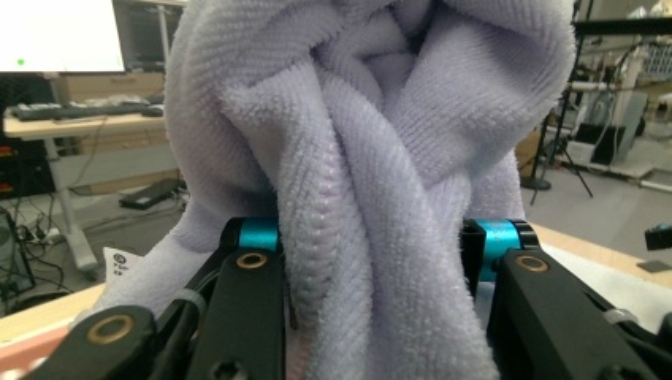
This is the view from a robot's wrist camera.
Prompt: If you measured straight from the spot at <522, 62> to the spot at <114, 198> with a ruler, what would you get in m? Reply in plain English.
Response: The 3D distance between the spot at <522, 62> and the spot at <114, 198> comes to 2.48m.

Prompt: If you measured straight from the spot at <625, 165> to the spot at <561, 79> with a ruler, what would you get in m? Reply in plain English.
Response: The 3D distance between the spot at <625, 165> and the spot at <561, 79> comes to 3.80m.

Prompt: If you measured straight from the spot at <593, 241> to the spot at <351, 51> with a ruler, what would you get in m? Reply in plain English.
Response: The 3D distance between the spot at <593, 241> and the spot at <351, 51> comes to 2.17m.

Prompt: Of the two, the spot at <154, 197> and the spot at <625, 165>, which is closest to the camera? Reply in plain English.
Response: In the comparison between the spot at <154, 197> and the spot at <625, 165>, the closer to the camera is the spot at <154, 197>.

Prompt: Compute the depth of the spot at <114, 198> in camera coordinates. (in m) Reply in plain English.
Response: The range from the camera to the spot at <114, 198> is 2.12m.

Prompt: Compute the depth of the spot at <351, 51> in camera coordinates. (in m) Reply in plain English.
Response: From the lens, the spot at <351, 51> is about 0.08m away.

